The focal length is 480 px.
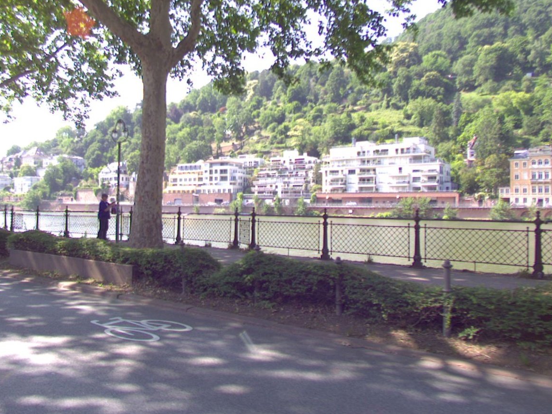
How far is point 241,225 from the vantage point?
14735 millimetres

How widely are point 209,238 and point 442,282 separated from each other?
814 cm

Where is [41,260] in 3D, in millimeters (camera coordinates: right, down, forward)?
(-5056, 1126, 9730)

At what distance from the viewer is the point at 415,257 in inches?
450

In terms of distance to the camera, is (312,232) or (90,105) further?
(90,105)

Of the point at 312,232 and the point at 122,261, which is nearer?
the point at 122,261

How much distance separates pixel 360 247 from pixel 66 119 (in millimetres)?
19974

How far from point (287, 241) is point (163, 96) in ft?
16.6

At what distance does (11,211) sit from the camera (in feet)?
69.4

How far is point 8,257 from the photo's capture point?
447 inches

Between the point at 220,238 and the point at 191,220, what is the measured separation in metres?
1.46

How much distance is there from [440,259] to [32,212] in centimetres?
1703

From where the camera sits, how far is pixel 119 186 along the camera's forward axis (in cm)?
1390

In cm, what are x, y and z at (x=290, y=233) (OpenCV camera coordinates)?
(34, 71, 1330)

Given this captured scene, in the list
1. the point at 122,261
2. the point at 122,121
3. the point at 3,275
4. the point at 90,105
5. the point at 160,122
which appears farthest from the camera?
the point at 90,105

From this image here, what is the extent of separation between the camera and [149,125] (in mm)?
10992

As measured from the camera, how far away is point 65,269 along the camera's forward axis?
923 cm

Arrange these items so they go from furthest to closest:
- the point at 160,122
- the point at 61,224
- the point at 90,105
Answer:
the point at 90,105 → the point at 61,224 → the point at 160,122

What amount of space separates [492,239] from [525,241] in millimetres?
577

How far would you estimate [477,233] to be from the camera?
35.7ft

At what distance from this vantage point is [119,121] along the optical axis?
45.4 feet

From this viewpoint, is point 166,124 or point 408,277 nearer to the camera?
point 408,277

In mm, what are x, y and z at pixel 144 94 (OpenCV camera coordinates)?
(-3191, -2642, 11156)
